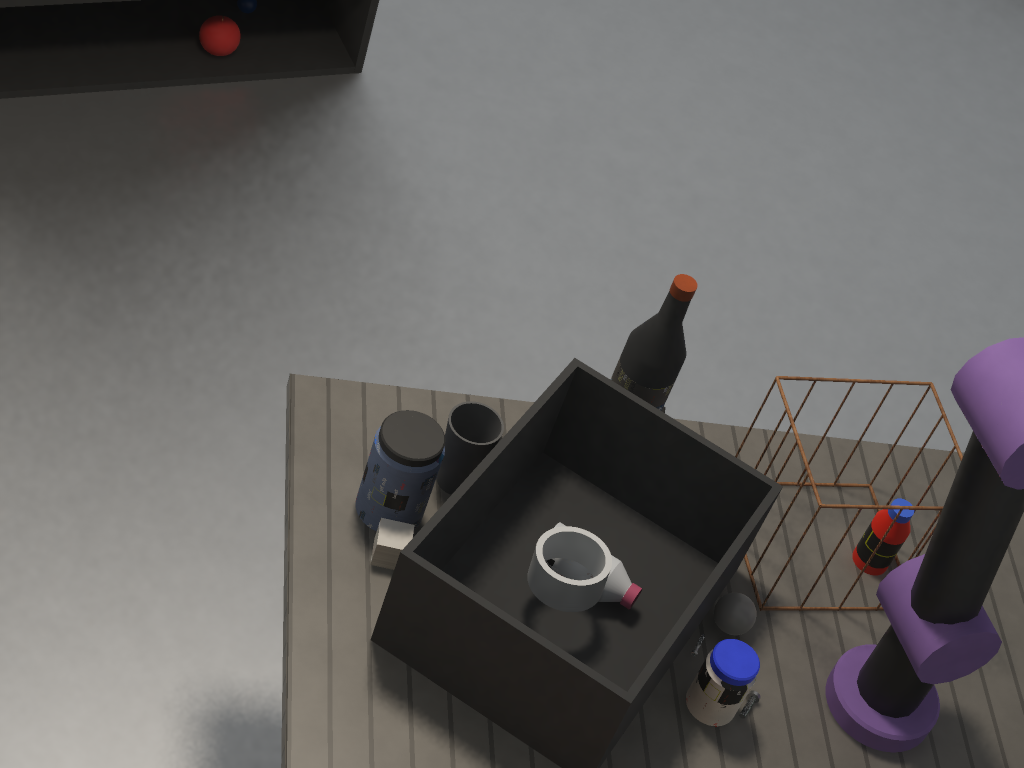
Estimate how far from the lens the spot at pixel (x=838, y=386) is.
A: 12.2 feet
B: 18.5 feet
A
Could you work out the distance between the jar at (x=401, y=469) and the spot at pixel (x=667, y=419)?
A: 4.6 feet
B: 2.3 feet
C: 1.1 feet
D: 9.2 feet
C
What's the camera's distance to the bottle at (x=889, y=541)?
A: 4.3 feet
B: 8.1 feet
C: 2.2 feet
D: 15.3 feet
B
